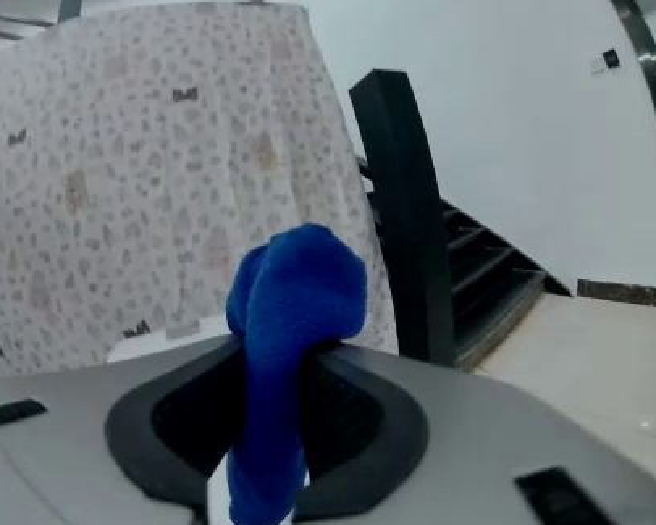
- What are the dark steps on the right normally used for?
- Going up or down
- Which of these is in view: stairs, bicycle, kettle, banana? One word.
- Stairs
- The blue cloth at (290, 338) and the spot at pixel (102, 58): distance in cm?
- About 99.1 cm
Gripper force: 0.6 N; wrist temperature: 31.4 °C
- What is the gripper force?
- The gripper force is 0.6 N.
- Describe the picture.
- A bunched blue cloth sits in front of the camera at a grey-and-black surface, with a patterned pale fabric, a black post, dark stairs and a white wall behind.
